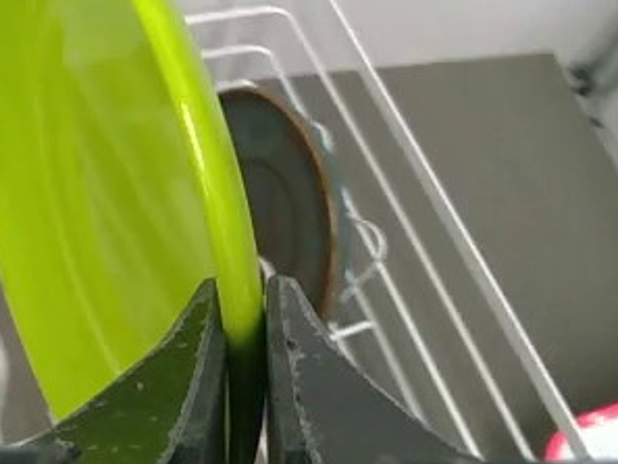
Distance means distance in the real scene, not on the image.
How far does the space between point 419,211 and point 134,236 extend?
0.343m

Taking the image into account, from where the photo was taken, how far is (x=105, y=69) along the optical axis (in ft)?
0.611

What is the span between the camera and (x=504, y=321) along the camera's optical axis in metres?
0.471

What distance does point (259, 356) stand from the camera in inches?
4.09

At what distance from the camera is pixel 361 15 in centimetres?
51.5

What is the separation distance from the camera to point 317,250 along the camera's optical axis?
363 mm

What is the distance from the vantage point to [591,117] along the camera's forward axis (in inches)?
26.30

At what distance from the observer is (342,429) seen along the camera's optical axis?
0.272 feet

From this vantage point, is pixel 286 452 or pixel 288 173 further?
pixel 288 173

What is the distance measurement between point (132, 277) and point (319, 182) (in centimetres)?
17.1

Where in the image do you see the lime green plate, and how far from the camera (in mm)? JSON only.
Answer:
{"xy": [73, 140], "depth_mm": 205}

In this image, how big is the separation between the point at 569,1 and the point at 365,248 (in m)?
0.247

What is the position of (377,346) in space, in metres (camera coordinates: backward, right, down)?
(-0.460, 0.038, 0.063)

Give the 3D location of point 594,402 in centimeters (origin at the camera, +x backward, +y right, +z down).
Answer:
(-49.4, 16.8, 10.0)

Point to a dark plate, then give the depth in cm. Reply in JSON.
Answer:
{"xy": [292, 190], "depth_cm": 37.8}

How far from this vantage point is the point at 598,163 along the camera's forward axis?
59.2 centimetres

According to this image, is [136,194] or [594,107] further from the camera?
[594,107]

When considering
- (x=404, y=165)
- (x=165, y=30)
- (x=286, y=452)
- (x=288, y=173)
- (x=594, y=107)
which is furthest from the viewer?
(x=594, y=107)
